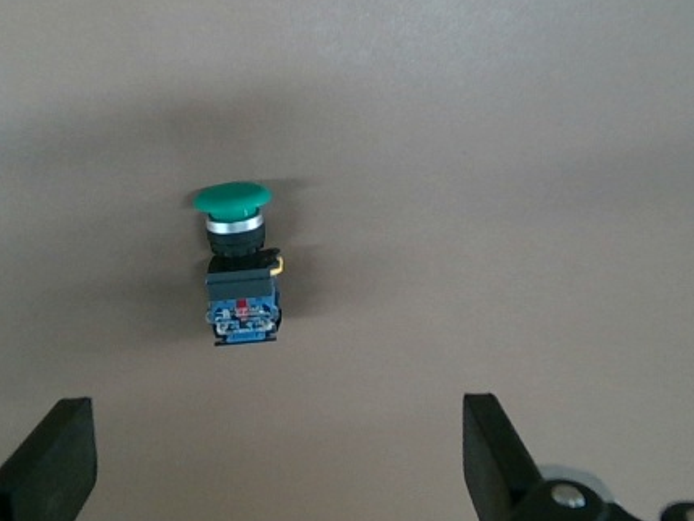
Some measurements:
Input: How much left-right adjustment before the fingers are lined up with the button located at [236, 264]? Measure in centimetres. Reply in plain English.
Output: For the button located at [236, 264]: 3.0 cm left.
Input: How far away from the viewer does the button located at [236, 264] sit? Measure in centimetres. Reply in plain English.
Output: Roughly 31.6 cm.
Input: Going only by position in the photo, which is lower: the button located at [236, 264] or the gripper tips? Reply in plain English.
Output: In the photo, the gripper tips appear lower than the button located at [236, 264].
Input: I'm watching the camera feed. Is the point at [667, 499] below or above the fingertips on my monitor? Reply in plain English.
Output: The point at [667, 499] appears below the fingertips in the 2D image.
